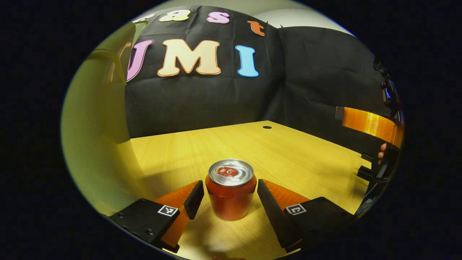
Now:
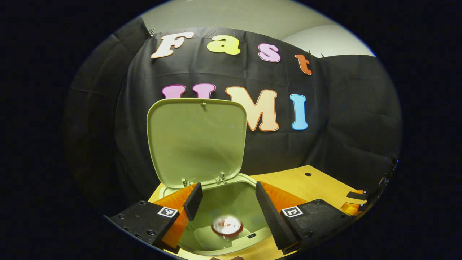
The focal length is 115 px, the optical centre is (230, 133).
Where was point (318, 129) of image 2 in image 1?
[273, 81]
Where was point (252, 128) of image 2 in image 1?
[187, 70]
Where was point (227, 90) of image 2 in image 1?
[164, 42]
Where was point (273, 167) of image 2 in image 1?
[221, 121]
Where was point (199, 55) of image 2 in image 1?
[149, 25]
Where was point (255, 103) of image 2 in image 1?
[192, 49]
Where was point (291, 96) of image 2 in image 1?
[237, 46]
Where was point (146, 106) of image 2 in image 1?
out of view
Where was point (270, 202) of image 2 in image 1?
on the gripper
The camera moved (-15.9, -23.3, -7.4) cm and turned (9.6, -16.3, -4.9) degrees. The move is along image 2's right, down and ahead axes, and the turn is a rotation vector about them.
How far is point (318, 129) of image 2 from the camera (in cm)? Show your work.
In image 1: (273, 81)
Lens distortion: too large to triangulate
Estimated depth ~ 75.4 cm
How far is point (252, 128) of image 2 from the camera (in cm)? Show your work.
In image 1: (187, 70)
Lens distortion: too large to triangulate
Estimated depth ~ 64.6 cm
